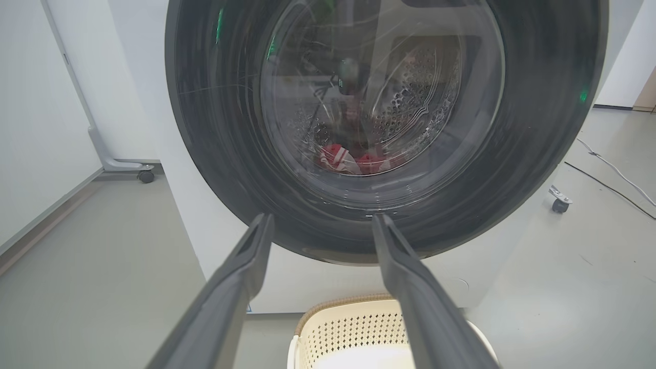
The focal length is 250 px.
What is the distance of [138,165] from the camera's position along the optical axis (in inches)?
36.76

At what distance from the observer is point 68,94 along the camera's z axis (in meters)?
0.744

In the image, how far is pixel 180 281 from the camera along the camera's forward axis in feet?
1.972

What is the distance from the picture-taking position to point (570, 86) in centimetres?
25.3

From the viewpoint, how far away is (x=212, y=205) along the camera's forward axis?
0.360 m

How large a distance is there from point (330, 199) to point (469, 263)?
293 mm

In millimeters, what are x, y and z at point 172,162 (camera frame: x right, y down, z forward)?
(-201, -21, 321)

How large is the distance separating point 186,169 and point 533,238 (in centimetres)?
96.1

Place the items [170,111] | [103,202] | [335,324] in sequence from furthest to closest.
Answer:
[103,202], [335,324], [170,111]

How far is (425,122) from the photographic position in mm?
370

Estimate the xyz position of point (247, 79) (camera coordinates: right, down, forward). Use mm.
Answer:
(-91, -113, 283)

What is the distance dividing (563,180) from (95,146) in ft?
6.085

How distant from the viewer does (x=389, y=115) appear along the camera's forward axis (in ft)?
1.226

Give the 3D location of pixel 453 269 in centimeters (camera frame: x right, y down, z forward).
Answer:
(23.4, 16.8, 46.1)

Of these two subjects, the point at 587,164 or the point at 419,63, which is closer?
the point at 419,63

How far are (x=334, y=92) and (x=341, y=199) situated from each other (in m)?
0.155

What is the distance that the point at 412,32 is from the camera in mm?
291

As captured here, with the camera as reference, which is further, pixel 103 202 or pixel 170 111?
pixel 103 202

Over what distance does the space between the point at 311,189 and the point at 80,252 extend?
751 mm

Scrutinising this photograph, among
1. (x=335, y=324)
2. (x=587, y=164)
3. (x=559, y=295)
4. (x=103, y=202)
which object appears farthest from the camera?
(x=587, y=164)

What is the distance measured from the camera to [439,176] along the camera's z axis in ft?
1.192

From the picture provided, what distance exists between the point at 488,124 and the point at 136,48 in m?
0.408

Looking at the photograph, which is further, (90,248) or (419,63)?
(90,248)
